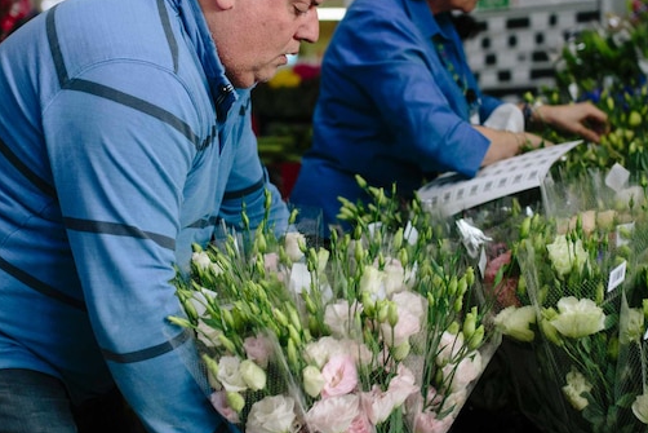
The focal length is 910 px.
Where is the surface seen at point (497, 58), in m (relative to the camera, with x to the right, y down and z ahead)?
(0.98, -0.89, 5.08)

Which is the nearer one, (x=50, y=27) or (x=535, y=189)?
(x=50, y=27)

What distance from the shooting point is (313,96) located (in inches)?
159

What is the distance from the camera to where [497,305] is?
118cm

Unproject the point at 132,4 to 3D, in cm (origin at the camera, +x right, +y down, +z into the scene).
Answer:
(-22, -25, 106)

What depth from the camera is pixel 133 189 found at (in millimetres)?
960

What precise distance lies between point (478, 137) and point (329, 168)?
1.36 ft

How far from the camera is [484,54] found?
5.12 metres

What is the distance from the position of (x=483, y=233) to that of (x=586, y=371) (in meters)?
0.26

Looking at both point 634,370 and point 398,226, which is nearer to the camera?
point 634,370

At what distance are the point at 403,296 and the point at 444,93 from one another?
1.11 meters

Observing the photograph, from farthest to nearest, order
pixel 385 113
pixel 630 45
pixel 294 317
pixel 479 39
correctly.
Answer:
pixel 479 39 → pixel 630 45 → pixel 385 113 → pixel 294 317

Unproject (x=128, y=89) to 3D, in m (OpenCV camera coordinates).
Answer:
(-0.21, -0.14, 0.98)

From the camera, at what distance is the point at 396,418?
3.29 feet

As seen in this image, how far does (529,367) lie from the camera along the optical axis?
1175mm

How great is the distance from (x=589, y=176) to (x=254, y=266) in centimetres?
62

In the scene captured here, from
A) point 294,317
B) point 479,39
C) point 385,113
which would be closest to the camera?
point 294,317

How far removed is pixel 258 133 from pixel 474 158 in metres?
2.54

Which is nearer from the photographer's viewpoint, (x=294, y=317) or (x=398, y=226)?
(x=294, y=317)

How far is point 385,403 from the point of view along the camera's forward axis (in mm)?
958

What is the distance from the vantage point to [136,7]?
41.6 inches

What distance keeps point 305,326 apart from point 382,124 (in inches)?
42.1

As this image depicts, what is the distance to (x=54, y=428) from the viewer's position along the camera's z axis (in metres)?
1.14
